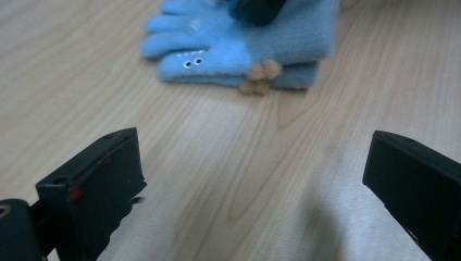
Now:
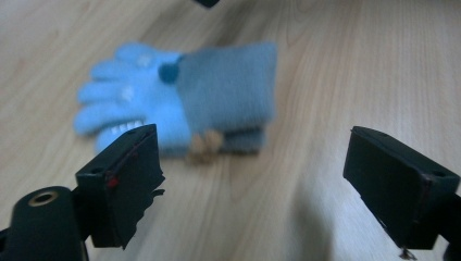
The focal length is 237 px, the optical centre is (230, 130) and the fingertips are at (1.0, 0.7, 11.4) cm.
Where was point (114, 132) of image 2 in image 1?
[179, 57]
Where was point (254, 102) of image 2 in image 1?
[318, 36]
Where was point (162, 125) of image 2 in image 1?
[225, 53]
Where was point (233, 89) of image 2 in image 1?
[299, 23]
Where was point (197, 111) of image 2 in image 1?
[261, 41]
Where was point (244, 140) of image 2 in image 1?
[298, 75]
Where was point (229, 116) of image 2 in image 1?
[291, 48]
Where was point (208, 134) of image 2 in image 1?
[268, 63]
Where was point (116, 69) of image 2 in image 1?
[187, 3]
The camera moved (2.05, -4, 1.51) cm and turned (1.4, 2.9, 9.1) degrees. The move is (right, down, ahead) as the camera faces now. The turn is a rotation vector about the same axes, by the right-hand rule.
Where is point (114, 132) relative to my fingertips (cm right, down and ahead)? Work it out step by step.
Same point in image 1: (179, 57)
Lens distortion: small
Corrected for the turn = (179, 57) rotated by (-1.4, -2.9, -9.1) degrees = (156, 72)
Shift in y = 72 − 132 = -60 px
Pixels from centre = 72 − 130 = -58 px
Depth = (focal length × move down − pixels from centre × move ahead) ÷ shift = (237 × (-4) − (-58) × 1.51) ÷ (-60) = (-948 − (-87.58)) ÷ (-60) = -860.42 ÷ (-60) = 14.3 cm
Right of the camera = (x − centre x) × depth ÷ focal length = (114 − 230) × 14.3 ÷ 237 = -7.0 cm
Down from the camera = (y − centre y) × depth ÷ focal length = (132 − 130) × 14.3 ÷ 237 = 0.1 cm
Offset = (right, down, depth) − fingertips = (-7.0, 0.1, 14.3) − (1.0, 0.7, 11.4) = (-8.0, -0.6, 2.9) cm
Between the fingers? no
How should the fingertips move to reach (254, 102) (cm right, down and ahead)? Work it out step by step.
Same point in image 1: (318, 36)
Lens distortion: small
Corrected for the turn = (318, 36) rotated by (-1.4, -2.9, -9.1) degrees = (289, 33)
Shift in y = 33 − 102 = -69 px
Pixels from centre = 33 − 130 = -97 px
Depth = (focal length × move down − pixels from centre × move ahead) ÷ shift = (237 × (-4) − (-97) × 1.51) ÷ (-69) = (-948 − (-146.47)) ÷ (-69) = -801.53 ÷ (-69) = 11.6 cm
Right of the camera = (x − centre x) × depth ÷ focal length = (254 − 230) × 11.6 ÷ 237 = 1.2 cm
Down from the camera = (y − centre y) × depth ÷ focal length = (102 − 130) × 11.6 ÷ 237 = -1.4 cm
Offset = (right, down, depth) − fingertips = (1.2, -1.4, 11.6) − (1.0, 0.7, 11.4) = (0.2, -2.1, 0.2) cm
Between the fingers? no
